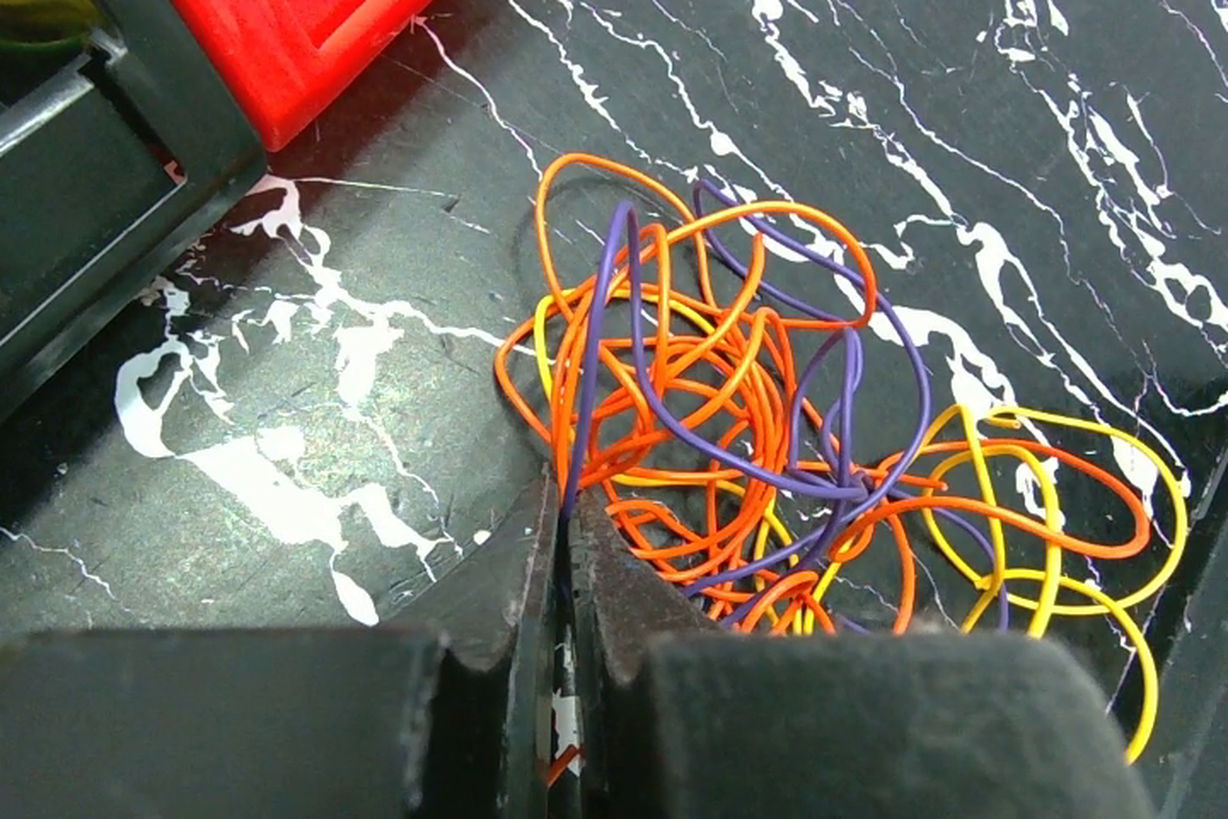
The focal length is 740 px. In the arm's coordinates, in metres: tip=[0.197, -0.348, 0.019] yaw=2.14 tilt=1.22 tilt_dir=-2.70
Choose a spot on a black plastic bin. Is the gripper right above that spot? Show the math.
Black plastic bin: at (34, 226)
Spot straight below the gripper: (552, 508)
Offset right in the image ≈ -0.088 m
Offset up in the image ≈ 0.027 m
Image right, in the arm's axes = (cos(yaw), sin(yaw)) = (cos(2.14), sin(2.14)) = (-0.539, 0.842)
Image up, in the arm's axes = (-sin(yaw), cos(yaw)) = (-0.842, -0.539)
Move = offset right × image right + offset up × image up = -0.088 × (-0.539, 0.842) + 0.027 × (-0.842, -0.539) = (0.025, -0.089) m
Goal = tip + move = (0.197, -0.348) + (0.025, -0.089) = (0.222, -0.437) m
Length of the move = √(0.025² + (-0.089)²) = 0.092 m
Lined up (within 0.02 m)? 0.092 ≥ 0.02, so no
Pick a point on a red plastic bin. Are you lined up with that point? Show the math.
Red plastic bin: at (290, 50)
Spot straight below the gripper: (552, 508)
Offset right in the image ≈ -0.059 m
Offset up in the image ≈ 0.065 m
Image right, in the arm's axes = (cos(yaw), sin(yaw)) = (cos(2.14), sin(2.14)) = (-0.539, 0.842)
Image up, in the arm's axes = (-sin(yaw), cos(yaw)) = (-0.842, -0.539)
Move = offset right × image right + offset up × image up = -0.059 × (-0.539, 0.842) + 0.065 × (-0.842, -0.539) = (-0.023, -0.085) m
Goal = tip + move = (0.197, -0.348) + (-0.023, -0.085) = (0.174, -0.433) m
Length of the move = √((-0.023)² + (-0.085)²) = 0.088 m
Lined up (within 0.02 m)? 0.088 ≥ 0.02, so no
